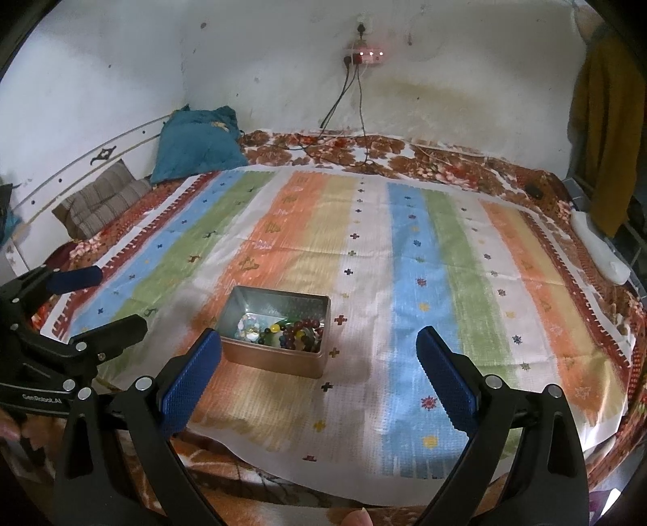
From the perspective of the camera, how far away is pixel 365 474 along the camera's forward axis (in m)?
0.198

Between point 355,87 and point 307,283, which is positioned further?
point 355,87

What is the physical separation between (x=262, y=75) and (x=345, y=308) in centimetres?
116.0

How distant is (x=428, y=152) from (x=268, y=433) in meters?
1.085

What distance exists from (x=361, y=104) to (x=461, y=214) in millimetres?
679

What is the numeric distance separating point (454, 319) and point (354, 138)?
2.994 ft

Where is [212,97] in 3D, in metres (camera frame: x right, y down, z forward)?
(-0.589, -0.890, 1.012)

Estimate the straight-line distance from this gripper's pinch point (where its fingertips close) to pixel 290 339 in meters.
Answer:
0.224

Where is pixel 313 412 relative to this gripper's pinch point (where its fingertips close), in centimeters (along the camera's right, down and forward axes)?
(-1.3, 14.4, 13.5)

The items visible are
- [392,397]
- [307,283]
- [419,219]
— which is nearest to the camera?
[392,397]

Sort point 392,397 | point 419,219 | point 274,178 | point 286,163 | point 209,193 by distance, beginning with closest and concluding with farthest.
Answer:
point 392,397
point 419,219
point 209,193
point 274,178
point 286,163

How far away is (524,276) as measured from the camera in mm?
454

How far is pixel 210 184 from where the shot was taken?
2.536ft

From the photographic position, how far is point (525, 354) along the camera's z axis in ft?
1.001

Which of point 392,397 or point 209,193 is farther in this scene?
point 209,193

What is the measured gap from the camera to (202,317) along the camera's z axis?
1.199ft

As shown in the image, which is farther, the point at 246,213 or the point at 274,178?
the point at 274,178

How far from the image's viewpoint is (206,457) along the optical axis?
0.165m

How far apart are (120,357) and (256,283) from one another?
28.7cm

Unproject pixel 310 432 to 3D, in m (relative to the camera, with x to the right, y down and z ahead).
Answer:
(-0.015, 0.196, 0.242)

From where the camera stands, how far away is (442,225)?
595 mm

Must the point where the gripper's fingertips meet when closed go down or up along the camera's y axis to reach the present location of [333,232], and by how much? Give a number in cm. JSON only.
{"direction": "up", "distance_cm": 10.9}

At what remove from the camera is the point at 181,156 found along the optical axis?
0.790m

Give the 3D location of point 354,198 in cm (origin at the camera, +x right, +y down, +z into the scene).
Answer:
(8.7, -18.7, 68.4)

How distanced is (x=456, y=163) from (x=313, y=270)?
820 millimetres

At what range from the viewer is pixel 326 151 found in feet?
3.105

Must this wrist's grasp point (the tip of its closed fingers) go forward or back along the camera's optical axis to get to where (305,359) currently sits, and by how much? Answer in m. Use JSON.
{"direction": "forward", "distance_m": 0.146}
